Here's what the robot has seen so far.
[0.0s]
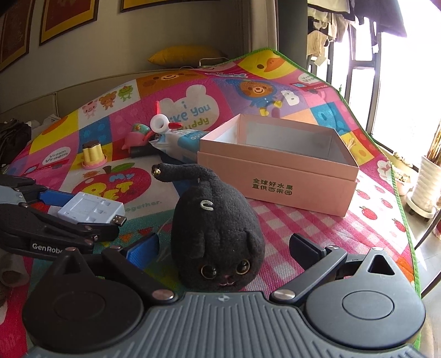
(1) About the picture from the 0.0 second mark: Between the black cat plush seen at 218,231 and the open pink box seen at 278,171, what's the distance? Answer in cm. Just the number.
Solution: 13.7
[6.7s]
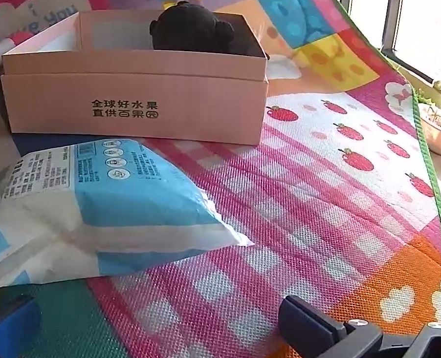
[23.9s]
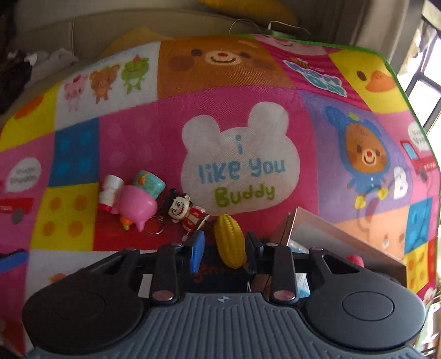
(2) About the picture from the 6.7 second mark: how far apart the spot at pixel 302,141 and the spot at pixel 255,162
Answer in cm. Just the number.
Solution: 6.1
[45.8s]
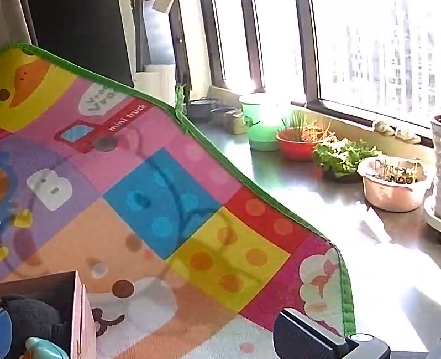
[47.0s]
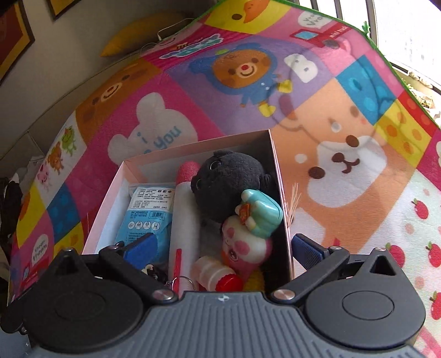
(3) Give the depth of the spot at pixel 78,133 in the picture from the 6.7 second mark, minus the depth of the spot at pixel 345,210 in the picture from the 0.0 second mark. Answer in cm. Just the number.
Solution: 4.2
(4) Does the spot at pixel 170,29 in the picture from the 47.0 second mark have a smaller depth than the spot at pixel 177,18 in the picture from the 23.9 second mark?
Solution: Yep.
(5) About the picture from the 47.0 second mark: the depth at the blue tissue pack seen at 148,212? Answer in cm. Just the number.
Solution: 21.4
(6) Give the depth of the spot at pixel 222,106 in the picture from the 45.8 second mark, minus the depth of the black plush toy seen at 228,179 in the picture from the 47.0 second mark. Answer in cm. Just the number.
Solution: 317.0
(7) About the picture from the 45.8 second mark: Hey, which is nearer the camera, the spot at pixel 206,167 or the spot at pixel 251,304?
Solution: spot at pixel 251,304
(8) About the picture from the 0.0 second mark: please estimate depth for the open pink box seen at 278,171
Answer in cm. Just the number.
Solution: 23.3
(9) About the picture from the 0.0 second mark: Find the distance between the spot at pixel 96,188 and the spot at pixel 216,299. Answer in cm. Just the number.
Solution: 28.7
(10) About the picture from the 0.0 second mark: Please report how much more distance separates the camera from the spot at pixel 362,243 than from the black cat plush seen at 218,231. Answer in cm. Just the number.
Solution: 6.4
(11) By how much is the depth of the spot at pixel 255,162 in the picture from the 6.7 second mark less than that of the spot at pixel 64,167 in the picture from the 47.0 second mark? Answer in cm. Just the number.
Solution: 7.1
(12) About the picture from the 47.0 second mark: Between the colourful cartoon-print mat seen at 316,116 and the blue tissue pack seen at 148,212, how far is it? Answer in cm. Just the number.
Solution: 26.0
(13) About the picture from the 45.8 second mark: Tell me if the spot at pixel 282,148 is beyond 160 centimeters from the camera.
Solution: Yep.
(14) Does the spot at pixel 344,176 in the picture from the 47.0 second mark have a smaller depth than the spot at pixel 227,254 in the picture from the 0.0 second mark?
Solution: Nope.
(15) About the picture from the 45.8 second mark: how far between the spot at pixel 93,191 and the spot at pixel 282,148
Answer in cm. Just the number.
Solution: 201.0
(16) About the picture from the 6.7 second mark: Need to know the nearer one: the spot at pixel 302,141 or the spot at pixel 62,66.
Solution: spot at pixel 62,66
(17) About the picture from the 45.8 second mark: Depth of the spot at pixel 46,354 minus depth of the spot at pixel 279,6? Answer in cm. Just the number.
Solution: -251.1
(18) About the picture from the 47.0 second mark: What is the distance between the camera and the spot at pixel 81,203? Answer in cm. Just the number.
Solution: 31.9
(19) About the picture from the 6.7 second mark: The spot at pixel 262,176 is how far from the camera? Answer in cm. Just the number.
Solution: 24.2
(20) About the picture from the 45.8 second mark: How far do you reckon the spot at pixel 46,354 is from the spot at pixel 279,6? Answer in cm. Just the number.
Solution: 289.0
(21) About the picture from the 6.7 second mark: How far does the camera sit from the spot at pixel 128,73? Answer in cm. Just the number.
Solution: 24.0
